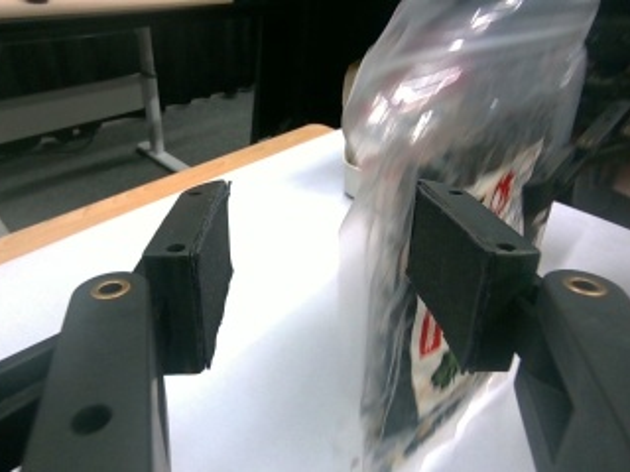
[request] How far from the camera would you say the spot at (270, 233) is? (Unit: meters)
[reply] 0.50 meters.
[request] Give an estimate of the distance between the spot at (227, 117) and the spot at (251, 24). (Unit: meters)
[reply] 0.66 meters.
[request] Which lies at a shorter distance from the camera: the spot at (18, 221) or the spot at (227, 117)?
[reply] The spot at (18, 221).
